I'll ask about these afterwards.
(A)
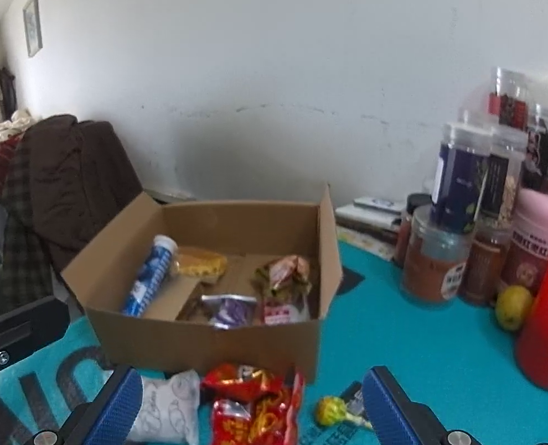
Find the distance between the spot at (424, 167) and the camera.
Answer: 0.538 metres
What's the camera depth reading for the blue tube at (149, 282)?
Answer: 0.368 metres
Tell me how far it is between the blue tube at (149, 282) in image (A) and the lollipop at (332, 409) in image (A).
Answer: 0.243 metres
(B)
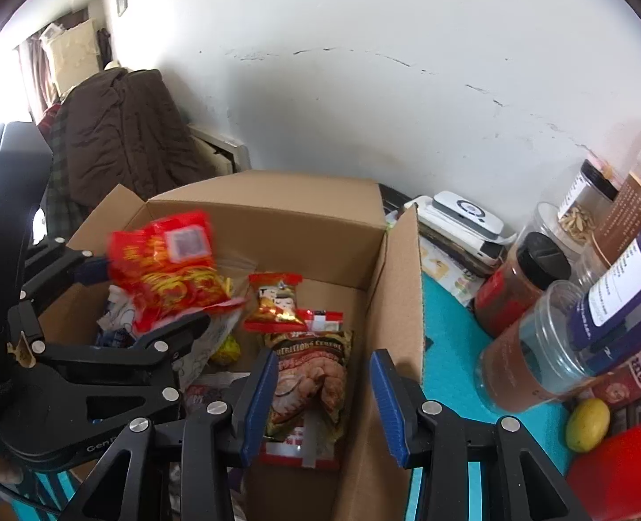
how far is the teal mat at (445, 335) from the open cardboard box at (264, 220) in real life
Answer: 0.199 metres
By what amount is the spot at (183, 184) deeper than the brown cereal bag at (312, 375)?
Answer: 0.497 metres
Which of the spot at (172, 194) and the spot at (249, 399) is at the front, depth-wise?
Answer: The spot at (249, 399)
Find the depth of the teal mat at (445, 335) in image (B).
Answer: 0.237 metres
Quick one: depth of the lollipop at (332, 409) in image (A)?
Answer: 0.250 metres
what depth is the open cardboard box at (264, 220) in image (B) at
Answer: 0.223 metres
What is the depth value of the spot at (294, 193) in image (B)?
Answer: 0.261 metres
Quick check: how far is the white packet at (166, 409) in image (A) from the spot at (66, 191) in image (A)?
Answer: 0.695 metres
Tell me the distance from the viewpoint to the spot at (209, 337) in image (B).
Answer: 0.179 metres
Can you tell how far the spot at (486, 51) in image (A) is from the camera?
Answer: 0.392 metres
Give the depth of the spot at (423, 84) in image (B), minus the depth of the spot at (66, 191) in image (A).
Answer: -0.451 metres
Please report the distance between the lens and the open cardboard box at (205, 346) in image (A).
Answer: 0.278 metres
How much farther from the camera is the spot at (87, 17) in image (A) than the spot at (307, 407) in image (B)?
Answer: 0.854 metres
